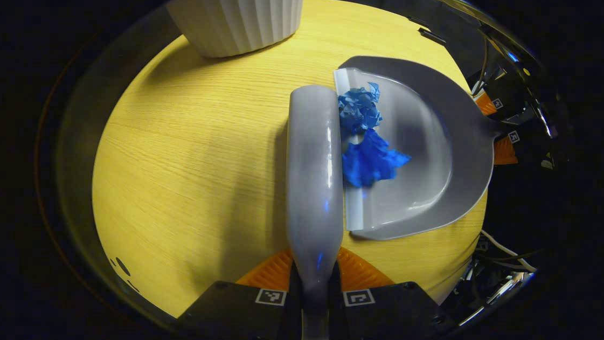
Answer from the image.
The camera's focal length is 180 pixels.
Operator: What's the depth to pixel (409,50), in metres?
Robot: The depth is 0.192 metres.
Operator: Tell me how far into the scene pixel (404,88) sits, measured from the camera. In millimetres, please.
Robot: Estimated at 175 millimetres.
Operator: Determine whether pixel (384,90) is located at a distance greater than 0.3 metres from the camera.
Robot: No.
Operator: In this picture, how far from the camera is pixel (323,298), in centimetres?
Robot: 8.2 centimetres or so.
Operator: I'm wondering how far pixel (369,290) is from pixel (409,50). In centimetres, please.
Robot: Looks like 37.8 centimetres.
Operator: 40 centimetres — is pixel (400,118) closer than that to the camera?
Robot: Yes.
